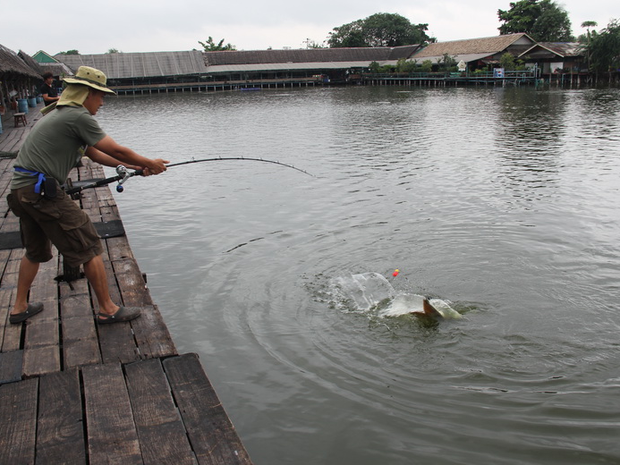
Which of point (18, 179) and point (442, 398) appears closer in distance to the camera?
point (18, 179)

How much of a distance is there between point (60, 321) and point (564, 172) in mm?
12890

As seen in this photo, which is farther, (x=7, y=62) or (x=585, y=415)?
(x=7, y=62)

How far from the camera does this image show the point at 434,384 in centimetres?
485

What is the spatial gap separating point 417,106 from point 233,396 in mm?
34229

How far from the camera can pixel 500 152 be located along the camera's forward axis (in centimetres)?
1700

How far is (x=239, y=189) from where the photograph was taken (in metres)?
12.7

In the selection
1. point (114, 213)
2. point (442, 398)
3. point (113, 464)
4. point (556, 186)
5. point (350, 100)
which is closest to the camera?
point (113, 464)

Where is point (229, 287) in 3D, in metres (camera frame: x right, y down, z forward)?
(-1.05, 0.71, 7.08)

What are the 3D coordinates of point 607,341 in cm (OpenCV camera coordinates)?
(301, 110, 560)

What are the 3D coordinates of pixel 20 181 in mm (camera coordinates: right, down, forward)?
(-2096, -366, 3916)

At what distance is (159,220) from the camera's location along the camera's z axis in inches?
404

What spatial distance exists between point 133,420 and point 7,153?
10650mm

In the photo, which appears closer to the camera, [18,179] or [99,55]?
[18,179]

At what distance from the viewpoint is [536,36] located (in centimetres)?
7818

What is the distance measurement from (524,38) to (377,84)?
20187mm

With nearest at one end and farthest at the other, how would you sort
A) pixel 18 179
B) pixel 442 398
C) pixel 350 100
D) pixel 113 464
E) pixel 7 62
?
1. pixel 113 464
2. pixel 18 179
3. pixel 442 398
4. pixel 7 62
5. pixel 350 100

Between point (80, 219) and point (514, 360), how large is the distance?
160 inches

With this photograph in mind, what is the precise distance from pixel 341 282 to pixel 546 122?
20847 millimetres

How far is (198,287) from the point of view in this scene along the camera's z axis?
23.3 ft

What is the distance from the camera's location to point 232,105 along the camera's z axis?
43.8 metres

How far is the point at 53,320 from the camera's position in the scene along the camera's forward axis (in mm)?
4263

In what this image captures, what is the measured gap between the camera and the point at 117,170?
4968 mm
